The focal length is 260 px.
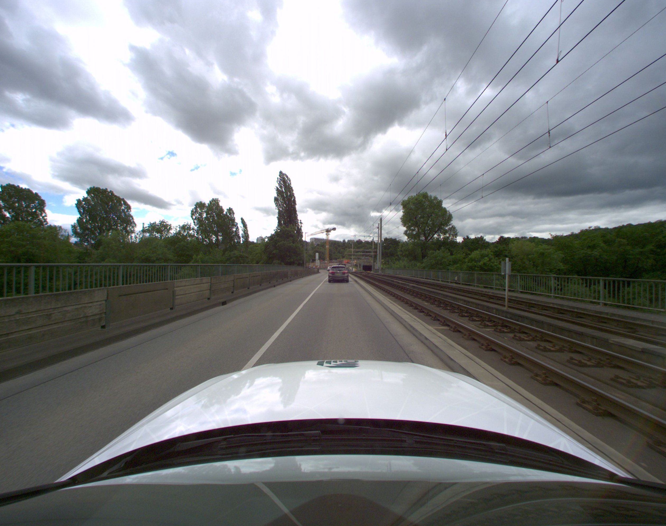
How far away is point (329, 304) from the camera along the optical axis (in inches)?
386

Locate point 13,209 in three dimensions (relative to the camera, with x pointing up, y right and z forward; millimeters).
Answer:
(13759, -83010, 67004)

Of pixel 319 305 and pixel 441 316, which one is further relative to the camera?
pixel 319 305

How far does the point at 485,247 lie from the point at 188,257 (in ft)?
263

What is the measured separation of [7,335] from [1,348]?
0.17 metres

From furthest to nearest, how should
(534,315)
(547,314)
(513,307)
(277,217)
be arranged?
(277,217) > (513,307) > (547,314) > (534,315)

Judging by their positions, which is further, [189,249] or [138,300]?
[189,249]

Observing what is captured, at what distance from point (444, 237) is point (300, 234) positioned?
42.0 metres

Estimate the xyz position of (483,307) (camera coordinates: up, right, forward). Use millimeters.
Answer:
(-1522, 5160, 8759)

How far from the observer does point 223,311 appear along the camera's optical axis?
8.22 meters

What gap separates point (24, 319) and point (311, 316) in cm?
544

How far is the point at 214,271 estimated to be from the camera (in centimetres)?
1534

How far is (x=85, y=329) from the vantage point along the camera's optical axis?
4.79 m

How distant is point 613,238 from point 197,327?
293 feet

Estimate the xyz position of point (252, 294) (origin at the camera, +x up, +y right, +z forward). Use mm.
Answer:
(-1571, -4060, 12985)

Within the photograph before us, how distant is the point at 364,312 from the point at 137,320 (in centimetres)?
592

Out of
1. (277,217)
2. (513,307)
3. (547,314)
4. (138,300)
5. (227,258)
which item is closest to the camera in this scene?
(138,300)

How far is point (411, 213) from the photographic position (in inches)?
2959

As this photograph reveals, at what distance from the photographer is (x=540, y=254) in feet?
191

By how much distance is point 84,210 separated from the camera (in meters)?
77.1

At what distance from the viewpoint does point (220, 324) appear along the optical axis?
6547 millimetres

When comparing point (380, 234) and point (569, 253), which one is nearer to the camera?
point (380, 234)

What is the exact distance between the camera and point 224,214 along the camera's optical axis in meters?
74.6
